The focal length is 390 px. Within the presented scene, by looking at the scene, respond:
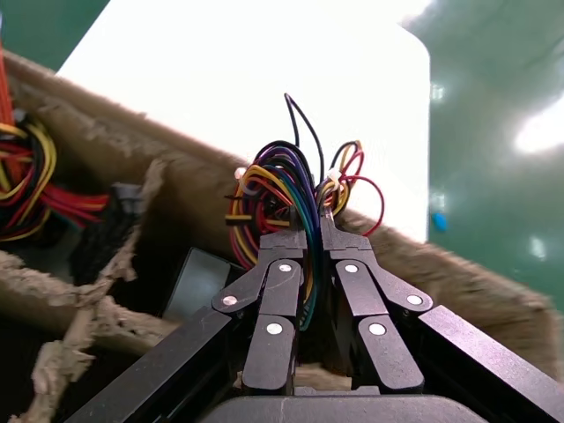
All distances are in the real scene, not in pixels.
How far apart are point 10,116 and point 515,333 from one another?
13.20 inches

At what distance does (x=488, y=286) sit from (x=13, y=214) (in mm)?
289

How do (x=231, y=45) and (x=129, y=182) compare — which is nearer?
(x=129, y=182)

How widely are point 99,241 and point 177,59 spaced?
1.440 feet

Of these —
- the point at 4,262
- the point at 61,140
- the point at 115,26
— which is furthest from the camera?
the point at 115,26

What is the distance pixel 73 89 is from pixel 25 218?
2.92 inches

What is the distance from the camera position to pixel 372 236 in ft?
0.774

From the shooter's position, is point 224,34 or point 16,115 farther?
point 224,34

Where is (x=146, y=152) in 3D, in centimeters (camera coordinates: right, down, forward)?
(-7.1, -3.1, 20.3)

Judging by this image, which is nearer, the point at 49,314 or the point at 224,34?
the point at 49,314

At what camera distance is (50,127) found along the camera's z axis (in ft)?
0.652

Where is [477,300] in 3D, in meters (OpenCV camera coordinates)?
(0.136, 0.062, 0.265)

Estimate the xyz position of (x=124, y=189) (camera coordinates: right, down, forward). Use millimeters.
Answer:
(-70, -10, 171)

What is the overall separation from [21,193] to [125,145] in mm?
55

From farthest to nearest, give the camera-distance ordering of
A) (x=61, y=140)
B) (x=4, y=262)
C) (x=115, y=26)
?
(x=115, y=26)
(x=61, y=140)
(x=4, y=262)

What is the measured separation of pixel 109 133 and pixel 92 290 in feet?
0.265

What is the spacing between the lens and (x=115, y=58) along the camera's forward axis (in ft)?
1.684

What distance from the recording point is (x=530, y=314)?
270mm

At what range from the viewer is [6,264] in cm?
16.0

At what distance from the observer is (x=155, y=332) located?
175mm

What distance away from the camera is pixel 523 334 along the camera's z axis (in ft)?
0.888

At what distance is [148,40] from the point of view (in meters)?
0.540

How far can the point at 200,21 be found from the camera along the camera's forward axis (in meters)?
0.591
